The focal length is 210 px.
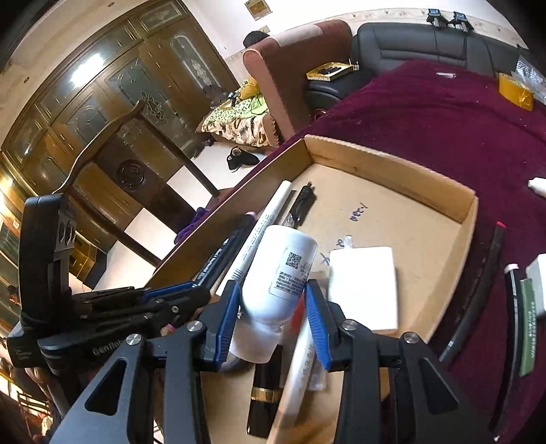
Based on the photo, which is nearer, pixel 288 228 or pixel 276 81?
pixel 288 228

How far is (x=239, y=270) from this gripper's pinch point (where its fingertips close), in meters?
0.058

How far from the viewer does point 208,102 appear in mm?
2569

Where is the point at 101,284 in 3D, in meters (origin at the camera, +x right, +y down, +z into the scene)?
(-2.241, 0.715, 2.005)

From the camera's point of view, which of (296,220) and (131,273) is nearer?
(296,220)

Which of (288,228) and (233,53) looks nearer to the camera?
(288,228)

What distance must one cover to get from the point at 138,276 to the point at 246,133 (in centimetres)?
163.4

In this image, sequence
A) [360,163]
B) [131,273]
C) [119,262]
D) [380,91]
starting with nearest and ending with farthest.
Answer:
1. [360,163]
2. [380,91]
3. [131,273]
4. [119,262]

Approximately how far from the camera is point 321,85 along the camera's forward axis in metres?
1.020

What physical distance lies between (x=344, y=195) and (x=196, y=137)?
3023 millimetres

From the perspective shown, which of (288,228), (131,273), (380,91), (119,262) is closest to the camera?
(288,228)

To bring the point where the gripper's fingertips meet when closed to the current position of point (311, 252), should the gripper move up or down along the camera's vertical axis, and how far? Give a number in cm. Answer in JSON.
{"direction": "up", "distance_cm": 2.4}

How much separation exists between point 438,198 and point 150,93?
3090 millimetres

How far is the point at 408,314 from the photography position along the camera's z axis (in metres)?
0.117

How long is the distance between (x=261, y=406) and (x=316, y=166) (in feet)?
0.831

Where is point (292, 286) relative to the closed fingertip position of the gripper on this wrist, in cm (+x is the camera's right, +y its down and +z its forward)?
(1.0, -0.7, -2.2)

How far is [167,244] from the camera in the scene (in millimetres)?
1673

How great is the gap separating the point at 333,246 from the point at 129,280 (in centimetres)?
216.2

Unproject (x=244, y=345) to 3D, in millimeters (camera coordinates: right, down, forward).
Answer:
(-15, 62, 101)

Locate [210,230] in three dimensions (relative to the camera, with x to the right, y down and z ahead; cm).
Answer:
(-6.5, 0.0, 21.6)

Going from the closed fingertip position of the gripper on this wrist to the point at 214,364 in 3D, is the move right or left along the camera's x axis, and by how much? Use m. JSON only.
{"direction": "left", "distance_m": 0.022}

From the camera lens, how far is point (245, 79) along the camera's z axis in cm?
249.5

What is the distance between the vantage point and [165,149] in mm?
2432

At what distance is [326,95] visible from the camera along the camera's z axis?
1.030 metres

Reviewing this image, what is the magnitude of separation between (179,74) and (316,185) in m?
3.075

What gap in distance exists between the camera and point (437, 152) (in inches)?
7.23

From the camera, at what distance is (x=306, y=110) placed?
1.236 m
